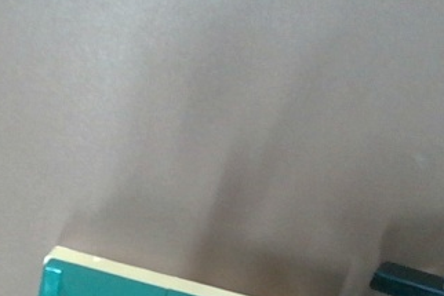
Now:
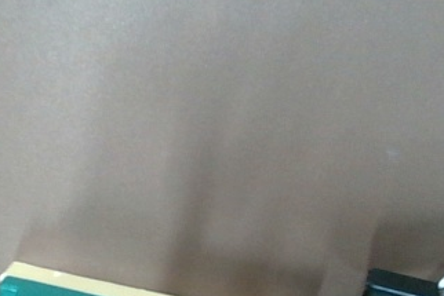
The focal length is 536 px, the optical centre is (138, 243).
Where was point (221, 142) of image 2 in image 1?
[256, 142]
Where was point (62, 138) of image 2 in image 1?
[107, 132]
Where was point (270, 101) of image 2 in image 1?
[304, 105]
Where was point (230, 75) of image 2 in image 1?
[269, 79]
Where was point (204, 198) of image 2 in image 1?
[237, 194]
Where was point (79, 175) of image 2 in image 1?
[121, 167]
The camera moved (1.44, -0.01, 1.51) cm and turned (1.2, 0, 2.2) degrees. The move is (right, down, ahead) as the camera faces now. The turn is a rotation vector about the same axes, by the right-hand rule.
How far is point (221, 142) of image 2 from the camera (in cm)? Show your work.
Same point in image 1: (256, 142)
Lens distortion: small
Without the rotation = (256, 142) rotated by (-1.2, 0, -2.2) degrees = (252, 149)
Disparity in x = 252 − 221 = 31 px
Pixels from centre = 252 − 138 = 114 px
Depth = (focal length × move right − pixels from centre × move ahead) ÷ disparity = (536 × 1.44 − 114 × 1.51) ÷ 31 = (771.84 − 172.14) ÷ 31 = 599.7 ÷ 31 = 19.3 cm
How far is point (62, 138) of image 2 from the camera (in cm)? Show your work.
Same point in image 1: (107, 132)
Lens distortion: small
Without the rotation = (107, 132) rotated by (-1.2, 0, -2.2) degrees = (103, 145)
Disparity in x = 103 − 62 = 41 px
Pixels from centre = 103 − 138 = -35 px
Depth = (focal length × move right − pixels from centre × move ahead) ÷ disparity = (536 × 1.44 − (-35) × 1.51) ÷ 41 = (771.84 − (-52.85)) ÷ 41 = 824.69 ÷ 41 = 20.1 cm
